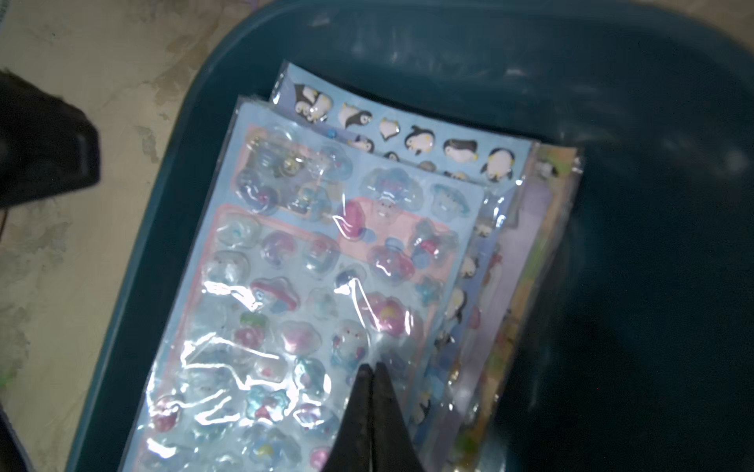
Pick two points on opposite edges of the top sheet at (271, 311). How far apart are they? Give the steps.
Real size: about 10.4 cm
Edges: (181, 282), (425, 362)
Apparent size = sqrt((425 - 181)^2 + (362 - 282)^2) = 257 px
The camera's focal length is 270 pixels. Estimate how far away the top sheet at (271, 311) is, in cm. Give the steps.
Depth = focal length * real size / apparent size = 270 * 10.4 / 257 = 10.9 cm
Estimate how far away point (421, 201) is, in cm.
10.0
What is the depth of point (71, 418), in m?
0.199
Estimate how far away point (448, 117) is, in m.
0.109
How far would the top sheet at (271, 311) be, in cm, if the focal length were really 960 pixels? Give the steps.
Depth = focal length * real size / apparent size = 960 * 10.4 / 257 = 38.8 cm
